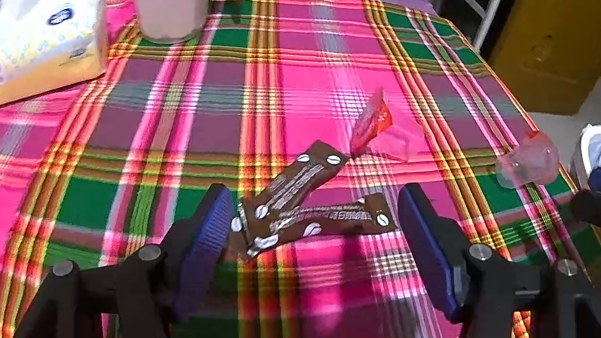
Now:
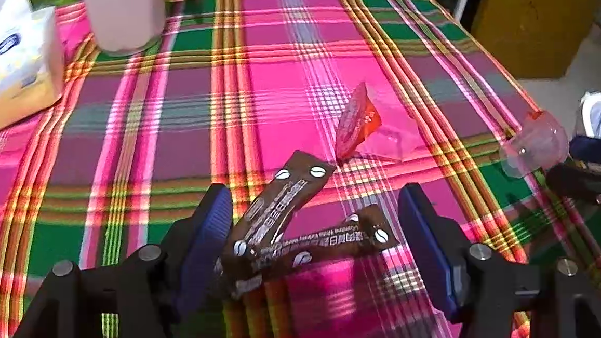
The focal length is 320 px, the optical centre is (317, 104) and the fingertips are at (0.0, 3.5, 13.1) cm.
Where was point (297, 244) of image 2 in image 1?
[311, 213]
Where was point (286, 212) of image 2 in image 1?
[303, 189]
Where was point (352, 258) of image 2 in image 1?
[356, 235]
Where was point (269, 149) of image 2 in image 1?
[293, 138]
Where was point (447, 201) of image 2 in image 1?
[445, 202]
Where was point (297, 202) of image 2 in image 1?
[313, 183]
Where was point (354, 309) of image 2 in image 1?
[352, 279]
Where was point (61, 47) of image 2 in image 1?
[106, 28]
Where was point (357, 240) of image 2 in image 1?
[361, 218]
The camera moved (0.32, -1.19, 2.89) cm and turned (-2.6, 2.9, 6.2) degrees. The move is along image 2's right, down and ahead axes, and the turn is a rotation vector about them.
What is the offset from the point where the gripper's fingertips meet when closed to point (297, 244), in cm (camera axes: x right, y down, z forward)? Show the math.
In image 1: (311, 213)
Lens distortion: too large to triangulate
Estimated depth ~ 12.9 cm
Right of the camera ~ -0.9 cm
Down from the camera ~ 6.1 cm
Offset = (right, down, depth) - fingertips = (-0.9, 6.1, 12.9) - (0.0, 3.5, 13.1) = (-0.9, 2.6, -0.2) cm
Would the fingertips close on that exact spot? no
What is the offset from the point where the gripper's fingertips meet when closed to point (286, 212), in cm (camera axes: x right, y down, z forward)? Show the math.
In image 1: (303, 189)
Lens distortion: too large to triangulate
Estimated depth ~ 15.1 cm
Right of the camera ~ -1.5 cm
Down from the camera ~ 5.3 cm
Offset = (right, down, depth) - fingertips = (-1.5, 5.3, 15.1) - (0.0, 3.5, 13.1) = (-1.5, 1.8, 2.0) cm
Would the fingertips close on that exact spot? no
